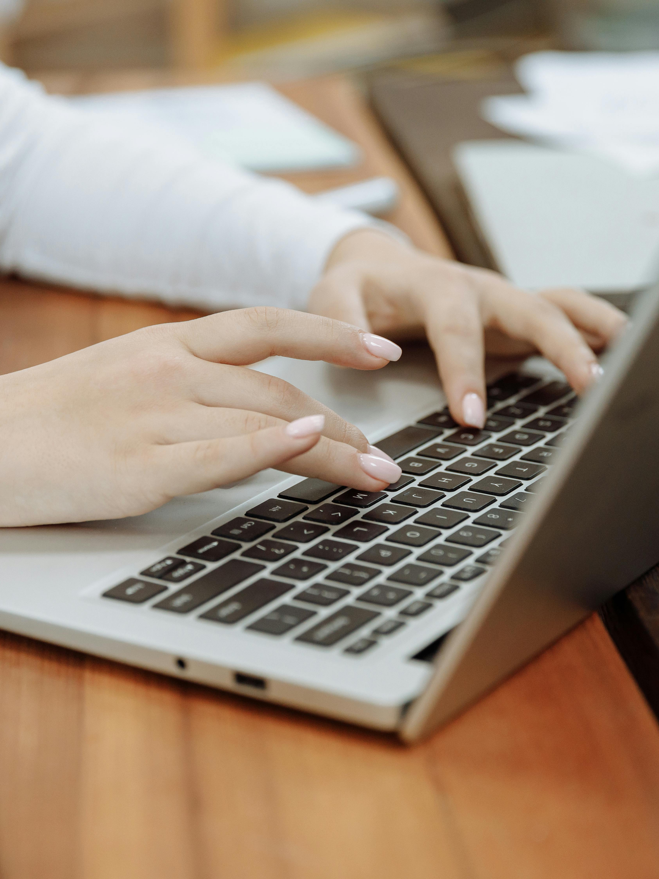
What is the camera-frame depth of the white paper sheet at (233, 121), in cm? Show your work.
Edge pixels: (73, 98), (359, 158)
Actual span across the view ≈ 29.5 cm
Span in the image = √((359 - 73)² + (158 - 98)²) = 292 px
Focal length ≈ 1060 px
Distance from the camera = focal length · actual span / span in the image = 1060 · 29.5 / 292 = 107.1 cm
